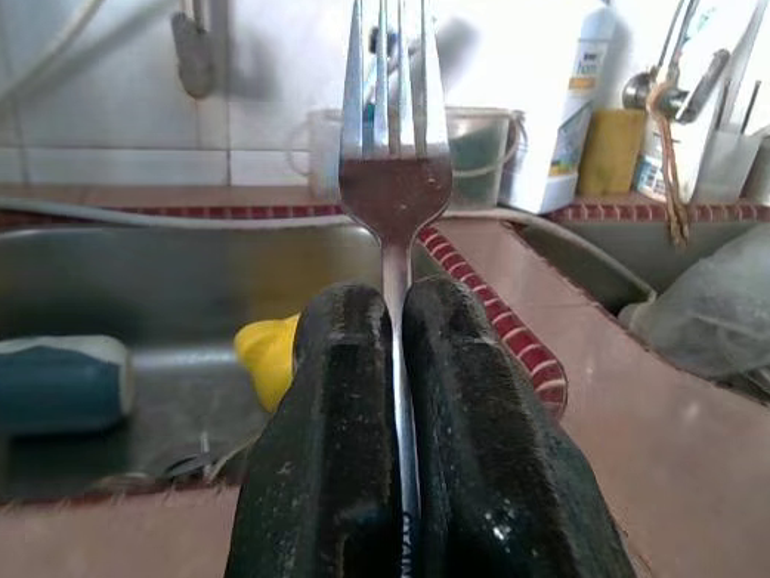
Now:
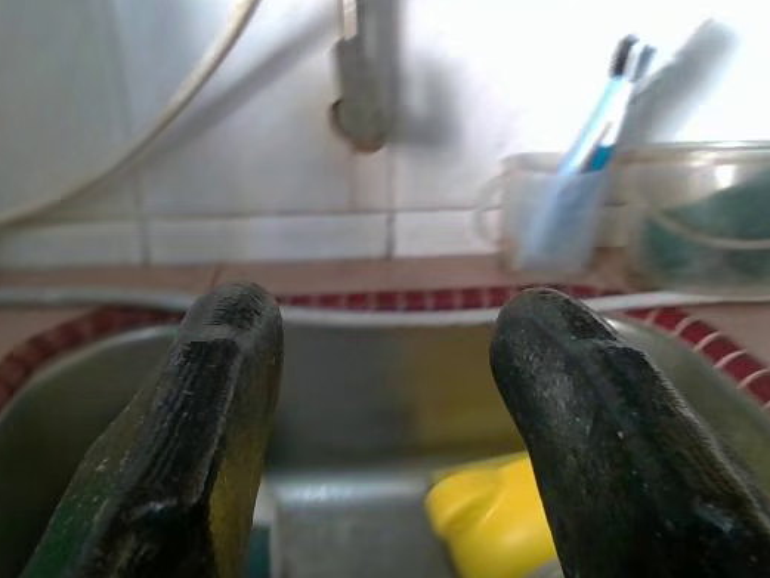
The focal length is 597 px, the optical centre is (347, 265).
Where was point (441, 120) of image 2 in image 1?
[265, 80]
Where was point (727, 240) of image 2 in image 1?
[449, 171]
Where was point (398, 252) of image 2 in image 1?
[234, 181]
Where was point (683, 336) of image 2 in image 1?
[420, 236]
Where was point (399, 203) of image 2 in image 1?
[233, 143]
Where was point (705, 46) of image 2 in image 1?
[457, 37]
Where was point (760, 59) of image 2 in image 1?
[495, 49]
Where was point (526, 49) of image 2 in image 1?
[327, 29]
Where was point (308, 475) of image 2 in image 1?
[158, 348]
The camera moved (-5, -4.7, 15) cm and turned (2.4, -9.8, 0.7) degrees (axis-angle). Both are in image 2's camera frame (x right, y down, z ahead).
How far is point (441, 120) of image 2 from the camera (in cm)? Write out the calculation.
Same point in image 1: (265, 80)
Lens distortion: small
Without the rotation = (265, 80) rotated by (-2.4, 9.8, -0.7) degrees = (366, 109)
Disparity in x = 366 - 441 = -75 px
Pixels from centre = 366 - 347 = 19 px
Depth = (focal length · move right - pixels from centre · move ahead) / disparity = (597 · (-5) - 19 · 15) / (-75) = (-2985 - 285) / (-75) = -3270 / (-75) = 43.6 cm
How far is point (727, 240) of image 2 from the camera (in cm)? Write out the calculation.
Same point in image 1: (449, 171)
Lens distortion: small
Without the rotation = (449, 171) rotated by (-2.4, 9.8, -0.7) degrees = (556, 191)
Disparity in x = 556 - 727 = -171 px
Pixels from centre = 556 - 347 = 209 px
Depth = (focal length · move right - pixels from centre · move ahead) / disparity = (597 · (-5) - 209 · 15) / (-171) = (-2985 - 3135) / (-171) = -6120 / (-171) = 35.8 cm
